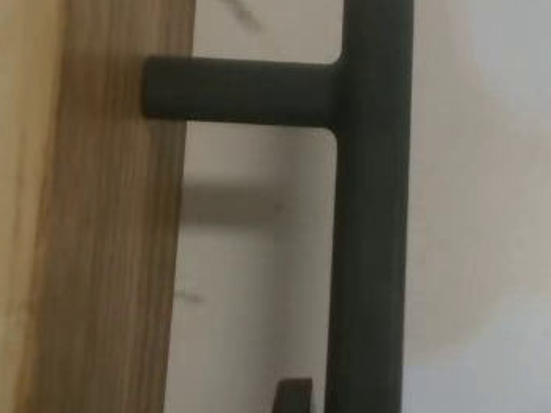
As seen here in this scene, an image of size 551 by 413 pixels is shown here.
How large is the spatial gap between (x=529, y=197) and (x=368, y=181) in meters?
0.106

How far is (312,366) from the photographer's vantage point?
24.9cm

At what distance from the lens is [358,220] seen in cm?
16.2

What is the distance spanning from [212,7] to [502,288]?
11.3 centimetres

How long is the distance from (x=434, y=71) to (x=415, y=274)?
0.189ft

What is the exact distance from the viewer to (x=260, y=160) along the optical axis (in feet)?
0.863

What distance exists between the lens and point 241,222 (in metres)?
0.260

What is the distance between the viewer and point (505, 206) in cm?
25.5

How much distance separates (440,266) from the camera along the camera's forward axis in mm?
253

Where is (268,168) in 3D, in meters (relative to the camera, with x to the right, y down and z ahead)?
(-0.002, -0.010, 0.262)

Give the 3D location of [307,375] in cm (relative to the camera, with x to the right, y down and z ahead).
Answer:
(0.8, 4.4, 24.9)

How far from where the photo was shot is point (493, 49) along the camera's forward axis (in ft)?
0.870

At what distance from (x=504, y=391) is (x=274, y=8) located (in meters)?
0.123

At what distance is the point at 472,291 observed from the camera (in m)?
0.250
